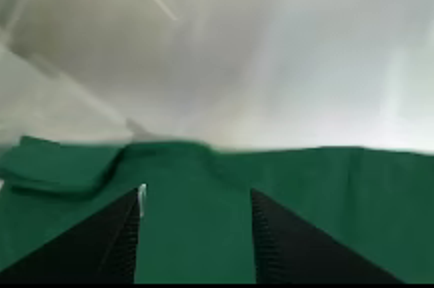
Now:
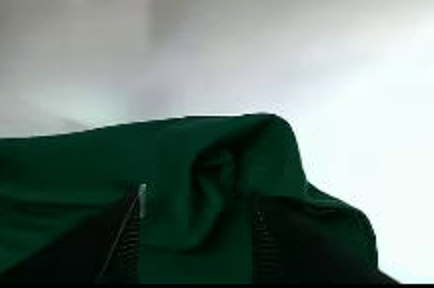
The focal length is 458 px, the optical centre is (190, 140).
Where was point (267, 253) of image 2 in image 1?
on the gripper
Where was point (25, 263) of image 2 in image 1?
on the gripper
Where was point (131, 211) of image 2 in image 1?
on the gripper
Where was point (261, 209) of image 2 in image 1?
on the gripper
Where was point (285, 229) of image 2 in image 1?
on the gripper
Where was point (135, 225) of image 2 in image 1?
on the gripper
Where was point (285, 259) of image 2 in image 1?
on the gripper
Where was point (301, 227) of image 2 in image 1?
on the gripper
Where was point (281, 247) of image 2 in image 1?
on the gripper
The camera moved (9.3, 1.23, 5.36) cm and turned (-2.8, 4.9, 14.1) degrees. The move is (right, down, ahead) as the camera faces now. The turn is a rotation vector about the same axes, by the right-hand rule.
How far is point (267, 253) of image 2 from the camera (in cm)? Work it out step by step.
In image 1: it moves with the camera, so can't triangulate
Depth by eye ~ 16.7 cm
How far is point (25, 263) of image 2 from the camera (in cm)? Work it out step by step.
In image 1: it moves with the camera, so can't triangulate
Depth by eye ~ 12.8 cm
